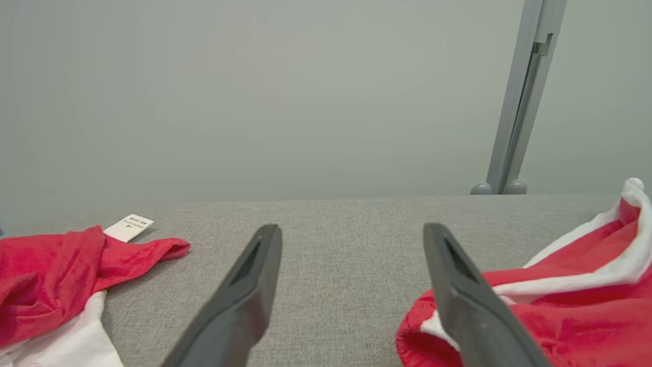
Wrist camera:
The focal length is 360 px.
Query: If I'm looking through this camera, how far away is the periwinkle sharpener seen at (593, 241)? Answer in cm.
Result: Not in view.
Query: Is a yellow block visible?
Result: No.
